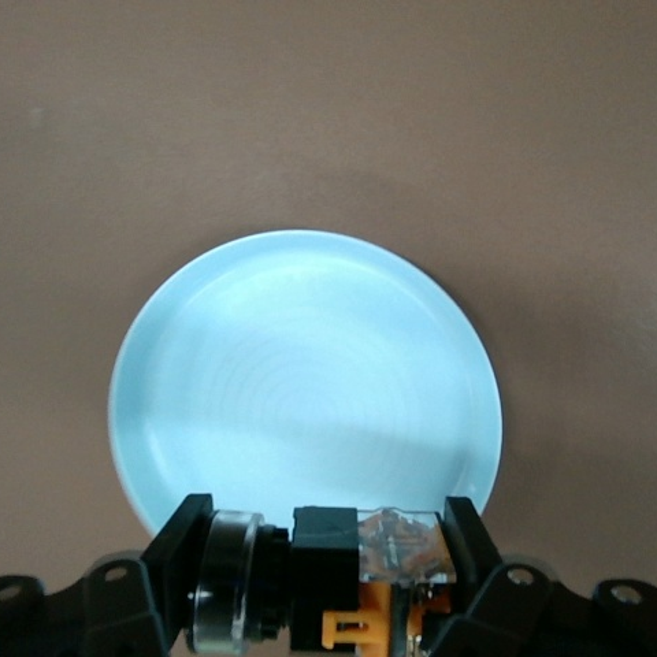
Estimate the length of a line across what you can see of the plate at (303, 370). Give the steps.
Real size ≈ 17.7 cm
Edge pixels: (110, 393), (488, 361)
Apparent size = √((488 - 110)² + (393 - 361)²) = 379 px
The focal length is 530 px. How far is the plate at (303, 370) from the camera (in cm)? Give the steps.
Depth = focal length · real size / apparent size = 530 · 17.7 / 379 = 24.8 cm
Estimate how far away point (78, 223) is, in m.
0.257
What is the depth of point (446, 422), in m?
0.247
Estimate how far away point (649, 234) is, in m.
0.237
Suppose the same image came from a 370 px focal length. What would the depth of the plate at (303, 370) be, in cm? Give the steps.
Depth = focal length · real size / apparent size = 370 · 17.7 / 379 = 17.3 cm
